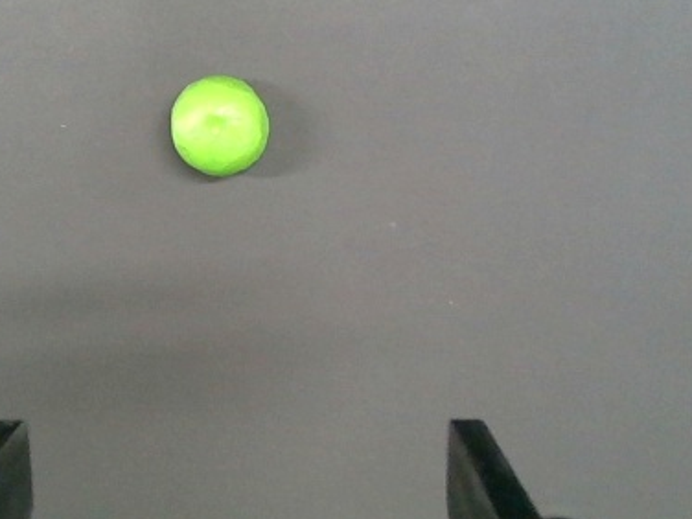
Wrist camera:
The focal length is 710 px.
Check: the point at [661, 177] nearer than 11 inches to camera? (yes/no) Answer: No.
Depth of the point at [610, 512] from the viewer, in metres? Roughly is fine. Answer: 0.72
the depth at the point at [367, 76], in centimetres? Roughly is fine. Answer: 58
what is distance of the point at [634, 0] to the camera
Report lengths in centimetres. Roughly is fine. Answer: 58
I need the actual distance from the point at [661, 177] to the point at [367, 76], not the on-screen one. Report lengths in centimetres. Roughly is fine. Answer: 26
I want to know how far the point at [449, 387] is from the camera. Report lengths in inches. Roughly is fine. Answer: 26
